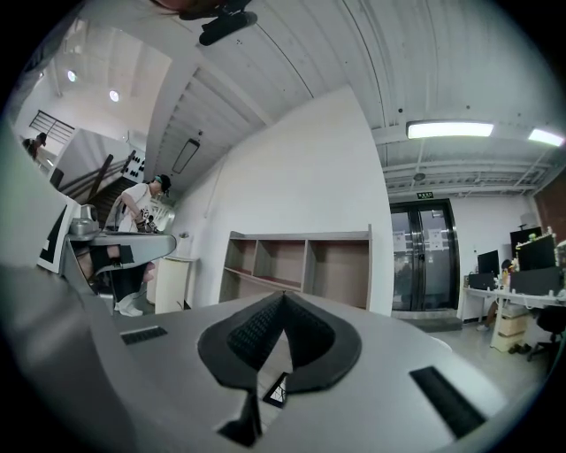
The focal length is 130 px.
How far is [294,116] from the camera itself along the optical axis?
1242mm

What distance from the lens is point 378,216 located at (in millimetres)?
541

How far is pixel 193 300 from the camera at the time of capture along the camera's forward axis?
1303 millimetres

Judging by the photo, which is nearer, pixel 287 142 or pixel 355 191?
pixel 355 191

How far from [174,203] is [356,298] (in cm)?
607.3

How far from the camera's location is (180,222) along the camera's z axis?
8.745 feet

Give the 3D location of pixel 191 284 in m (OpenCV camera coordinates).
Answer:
(-1.196, 0.767, 1.434)

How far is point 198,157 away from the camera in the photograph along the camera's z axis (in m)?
2.309

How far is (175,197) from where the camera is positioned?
13.423 feet

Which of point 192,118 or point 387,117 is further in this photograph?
point 192,118

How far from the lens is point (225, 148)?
211.1 cm

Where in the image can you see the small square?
(276, 390)

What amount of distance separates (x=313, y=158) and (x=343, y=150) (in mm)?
214

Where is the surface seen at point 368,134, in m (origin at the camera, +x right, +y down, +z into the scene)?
(0.539, -0.579, 0.678)

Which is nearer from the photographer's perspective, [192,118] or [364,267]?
[364,267]

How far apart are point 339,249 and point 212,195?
1.849 metres

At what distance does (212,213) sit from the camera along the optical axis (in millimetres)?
1581

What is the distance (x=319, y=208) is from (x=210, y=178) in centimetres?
221.1
